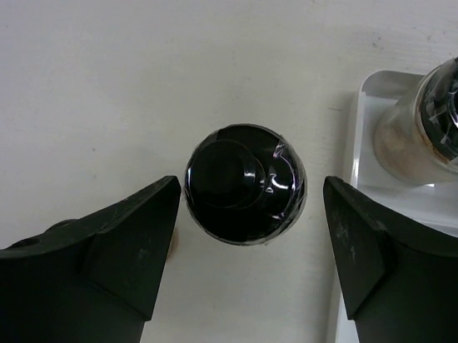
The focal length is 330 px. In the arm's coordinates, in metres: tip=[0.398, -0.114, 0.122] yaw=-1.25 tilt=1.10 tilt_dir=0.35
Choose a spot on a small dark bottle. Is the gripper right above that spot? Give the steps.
Small dark bottle: at (245, 176)
Going straight down, the gripper lands at: (250, 183)
Offset right in the picture ~ 0.002 m
Offset up in the picture ~ -0.001 m
Picture right, in the arm's axes = (cos(yaw), sin(yaw)) = (cos(-1.25), sin(-1.25)) = (0.315, -0.949)
Picture up, in the arm's axes = (-sin(yaw), cos(yaw)) = (0.949, 0.315)
Move = offset right * picture right + offset up * picture up = 0.002 * (0.315, -0.949) + (-0.001) * (0.949, 0.315) = (0.000, -0.002) m
New position = tip + move = (0.398, -0.114) + (0.000, -0.002) = (0.398, -0.116) m
Distance to move = sqrt(0.000**2 + (-0.002)**2) = 0.002 m
Lined up (within 0.02 m)? 0.002 < 0.02, so yes
